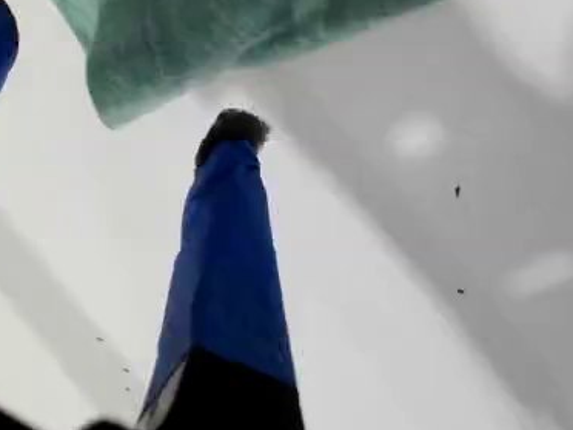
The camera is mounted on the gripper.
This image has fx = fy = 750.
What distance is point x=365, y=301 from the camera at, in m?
The depth is 0.196 metres.
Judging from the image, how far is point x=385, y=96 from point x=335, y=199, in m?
Around 0.030 metres, point to point.
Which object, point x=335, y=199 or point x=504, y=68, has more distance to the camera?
Probably point x=335, y=199.
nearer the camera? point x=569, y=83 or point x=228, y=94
Looks like point x=569, y=83.
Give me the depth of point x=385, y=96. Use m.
It's 0.166 metres away.
